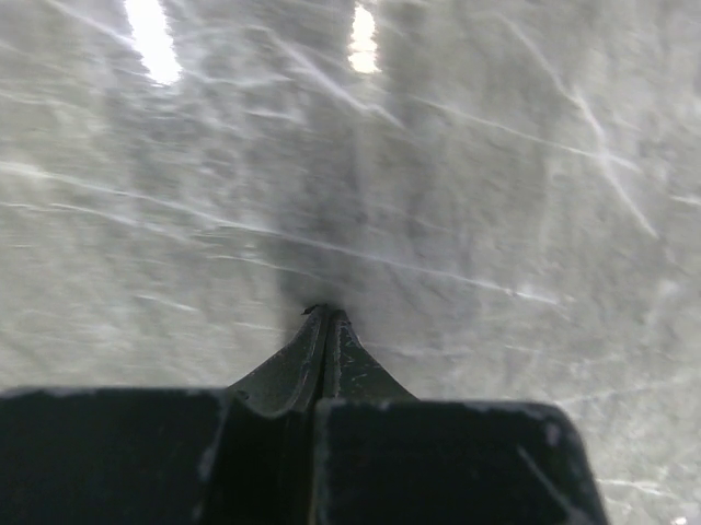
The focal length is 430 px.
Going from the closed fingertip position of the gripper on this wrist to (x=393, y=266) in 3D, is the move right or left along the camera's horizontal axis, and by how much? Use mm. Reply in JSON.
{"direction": "right", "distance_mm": 21}

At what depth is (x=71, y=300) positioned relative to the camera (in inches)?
5.44

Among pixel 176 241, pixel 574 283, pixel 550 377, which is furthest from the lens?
pixel 550 377

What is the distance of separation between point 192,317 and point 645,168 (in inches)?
6.19

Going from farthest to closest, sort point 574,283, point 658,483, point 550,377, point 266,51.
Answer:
point 658,483 > point 550,377 > point 574,283 > point 266,51

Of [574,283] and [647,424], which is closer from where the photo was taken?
[574,283]

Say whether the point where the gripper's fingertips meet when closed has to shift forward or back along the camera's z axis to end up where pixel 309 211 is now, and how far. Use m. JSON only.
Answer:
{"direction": "back", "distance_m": 0.018}

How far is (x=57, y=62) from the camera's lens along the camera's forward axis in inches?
4.08

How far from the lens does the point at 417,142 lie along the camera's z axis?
0.124 metres

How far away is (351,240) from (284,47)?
58 mm

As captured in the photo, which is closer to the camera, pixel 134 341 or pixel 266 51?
pixel 266 51

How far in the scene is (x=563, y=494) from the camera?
0.030 meters

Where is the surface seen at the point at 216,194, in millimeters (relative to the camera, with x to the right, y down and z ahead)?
(-39, -21, 125)

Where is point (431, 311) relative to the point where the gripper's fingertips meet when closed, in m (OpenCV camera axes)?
(0.036, -0.001, 0.008)

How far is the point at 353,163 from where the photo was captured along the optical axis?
0.410ft

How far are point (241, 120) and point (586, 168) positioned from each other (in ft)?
0.347

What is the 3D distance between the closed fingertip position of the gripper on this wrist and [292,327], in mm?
15

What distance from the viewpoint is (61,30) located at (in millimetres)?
100

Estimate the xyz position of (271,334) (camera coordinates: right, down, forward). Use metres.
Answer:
(-0.028, 0.025, 0.154)

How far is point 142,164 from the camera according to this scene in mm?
119

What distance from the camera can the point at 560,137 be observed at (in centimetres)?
12.8

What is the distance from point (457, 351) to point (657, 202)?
0.087 metres

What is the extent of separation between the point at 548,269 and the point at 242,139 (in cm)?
11.3

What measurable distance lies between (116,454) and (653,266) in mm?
182

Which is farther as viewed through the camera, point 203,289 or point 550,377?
point 550,377

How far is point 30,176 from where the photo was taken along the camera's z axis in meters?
0.117

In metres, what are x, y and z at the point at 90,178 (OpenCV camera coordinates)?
(-0.072, -0.024, 0.119)
